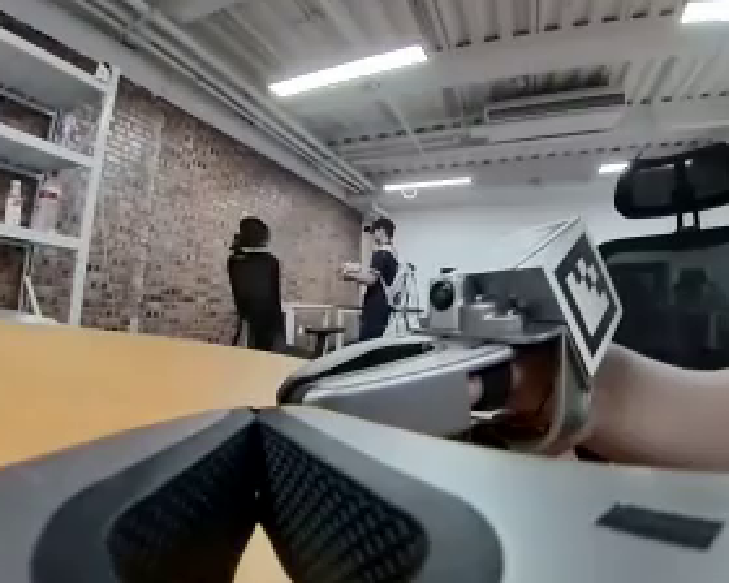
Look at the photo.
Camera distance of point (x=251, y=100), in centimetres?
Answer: 297.4 centimetres.
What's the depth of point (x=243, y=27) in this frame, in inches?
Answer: The camera is 98.7 inches from point (x=243, y=27).
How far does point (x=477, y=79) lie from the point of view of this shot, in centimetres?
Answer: 303.0 centimetres, roughly.
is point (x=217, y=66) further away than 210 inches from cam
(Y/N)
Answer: N
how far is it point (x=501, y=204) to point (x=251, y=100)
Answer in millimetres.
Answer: About 3361 millimetres.
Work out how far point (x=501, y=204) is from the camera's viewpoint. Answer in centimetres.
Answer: Roughly 497.5 centimetres from the viewpoint.
